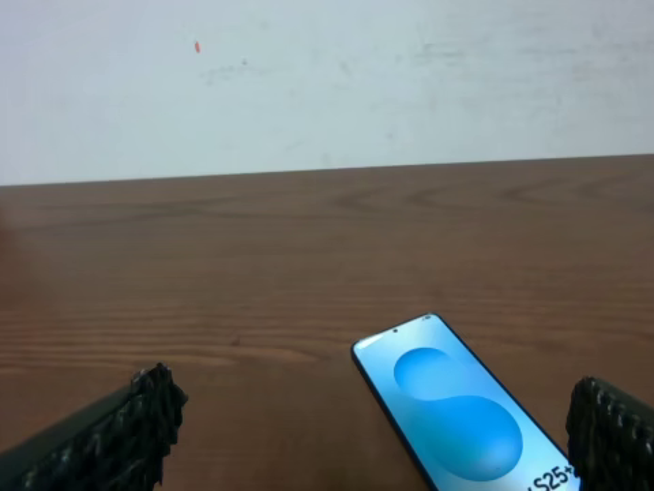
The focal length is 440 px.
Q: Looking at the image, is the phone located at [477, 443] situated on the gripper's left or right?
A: right
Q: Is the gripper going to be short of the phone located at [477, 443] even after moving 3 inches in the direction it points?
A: yep
